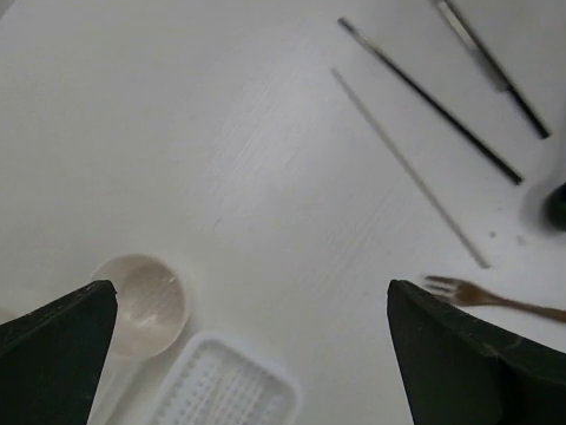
Projected onto the approach axis, the distance from the fingertips to the grey metallic chopstick @ [480, 53] comes to 13.0 inches.
Projected onto the approach axis, the distance from the fingertips to the thin metallic chopstick @ [493, 157] comes to 9.6 inches.
The sideways correction needed to align the end effector with the thin metallic chopstick @ [493, 157] is 8.6 inches to the right.
